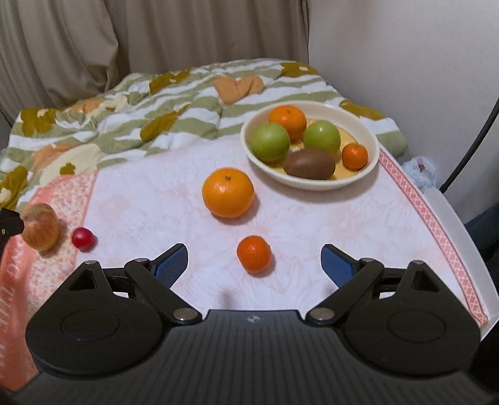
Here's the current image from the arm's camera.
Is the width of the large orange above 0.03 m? yes
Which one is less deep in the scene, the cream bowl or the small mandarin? The small mandarin, I think.
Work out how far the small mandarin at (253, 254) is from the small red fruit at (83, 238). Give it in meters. Just about 0.22 m.
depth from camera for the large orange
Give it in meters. It's roughly 0.24 m from the lens.
